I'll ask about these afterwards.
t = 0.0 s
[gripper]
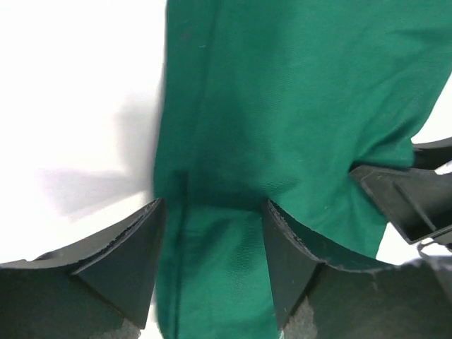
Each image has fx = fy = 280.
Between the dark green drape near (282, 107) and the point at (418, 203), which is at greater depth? point at (418, 203)
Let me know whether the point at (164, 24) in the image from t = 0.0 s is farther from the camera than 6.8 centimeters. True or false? True
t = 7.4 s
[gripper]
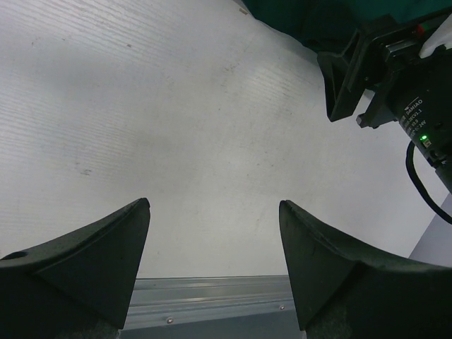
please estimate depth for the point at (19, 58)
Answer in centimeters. 22.1
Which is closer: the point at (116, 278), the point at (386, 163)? point at (116, 278)
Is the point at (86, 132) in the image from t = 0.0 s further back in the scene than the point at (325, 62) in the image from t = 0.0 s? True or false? False
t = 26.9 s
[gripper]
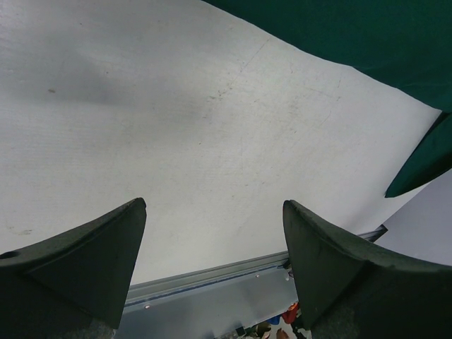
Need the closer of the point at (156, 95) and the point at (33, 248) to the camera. point at (33, 248)
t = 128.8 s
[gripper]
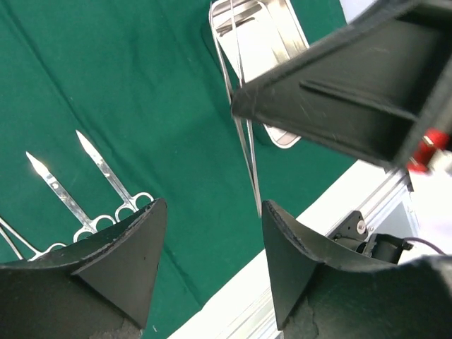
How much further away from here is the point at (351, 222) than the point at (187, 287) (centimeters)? 16.9
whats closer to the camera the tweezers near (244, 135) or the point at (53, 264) point at (53, 264)
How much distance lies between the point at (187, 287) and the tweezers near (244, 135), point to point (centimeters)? 24.9
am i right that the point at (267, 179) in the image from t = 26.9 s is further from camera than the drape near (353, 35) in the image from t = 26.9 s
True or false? True
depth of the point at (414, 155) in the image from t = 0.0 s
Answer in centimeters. 26.4
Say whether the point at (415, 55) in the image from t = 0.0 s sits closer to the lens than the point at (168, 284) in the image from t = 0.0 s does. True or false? False
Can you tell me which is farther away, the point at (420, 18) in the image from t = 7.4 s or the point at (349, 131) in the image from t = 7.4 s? point at (349, 131) in the image from t = 7.4 s
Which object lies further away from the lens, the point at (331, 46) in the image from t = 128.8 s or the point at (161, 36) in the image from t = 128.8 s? point at (161, 36) in the image from t = 128.8 s
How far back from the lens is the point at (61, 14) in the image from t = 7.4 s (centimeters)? 22.1
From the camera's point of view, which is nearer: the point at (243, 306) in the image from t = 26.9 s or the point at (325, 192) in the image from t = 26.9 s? point at (325, 192) in the image from t = 26.9 s
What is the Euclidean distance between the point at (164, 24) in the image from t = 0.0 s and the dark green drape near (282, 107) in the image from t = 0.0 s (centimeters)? 6.9
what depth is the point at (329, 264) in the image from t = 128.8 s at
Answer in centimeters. 6.6
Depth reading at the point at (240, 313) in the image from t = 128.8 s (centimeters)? 45.8
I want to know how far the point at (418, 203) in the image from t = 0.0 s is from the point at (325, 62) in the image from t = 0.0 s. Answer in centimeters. 15.7
